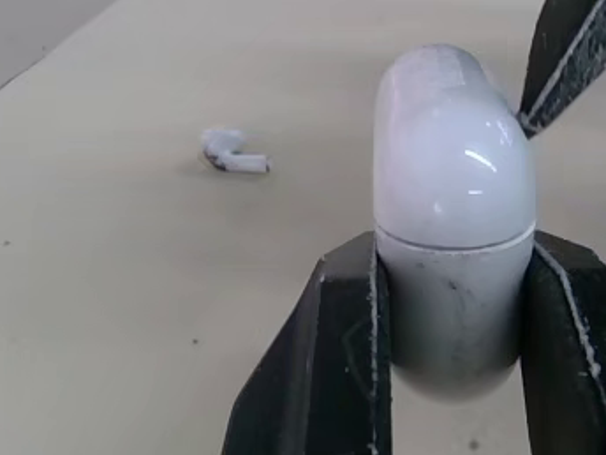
1. Hey, which is nearer the camera, the single white earbud near (233, 157) or the white earbud case near (451, 186)?
the white earbud case
2. Depth-wise, the surface at (205, 355) or the surface at (434, 216): which comes first?
the surface at (434, 216)
3. What's the z-distance of the surface at (14, 249) from the camera? No need to be exact.
0.23 metres
4. Which of the surface at (37, 117) and the surface at (469, 279) is at the front, depth-wise?
the surface at (469, 279)
5. Distance from the white earbud case near (451, 186) to the surface at (333, 307)? No need to be exact.
0.02 metres
6. What's the distance between the single white earbud near (233, 157) and the surface at (573, 394)? No need to be exact.
0.21 metres
7. Between the surface at (205, 355) and the surface at (14, 249), what's the distance? No need to be exact.
0.08 metres
